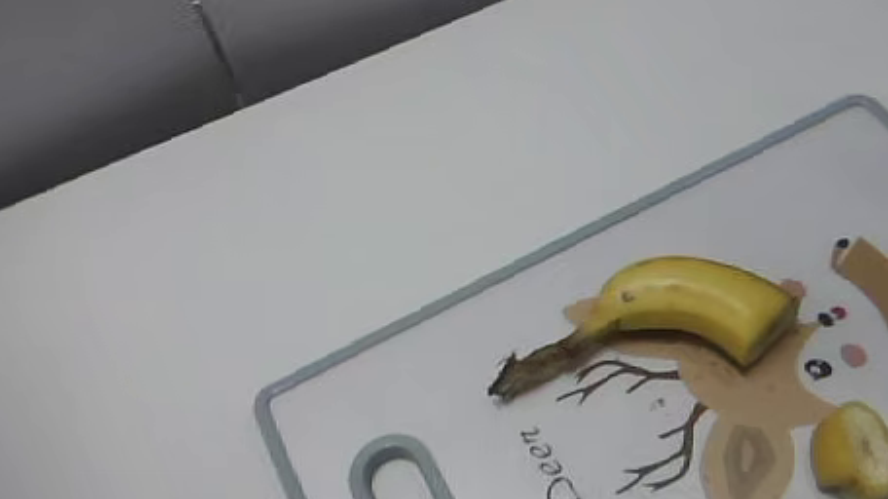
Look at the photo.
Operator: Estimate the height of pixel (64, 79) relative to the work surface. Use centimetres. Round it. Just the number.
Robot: 4
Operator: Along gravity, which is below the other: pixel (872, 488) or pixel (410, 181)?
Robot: pixel (410, 181)
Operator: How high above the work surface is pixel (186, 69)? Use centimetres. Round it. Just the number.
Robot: 2
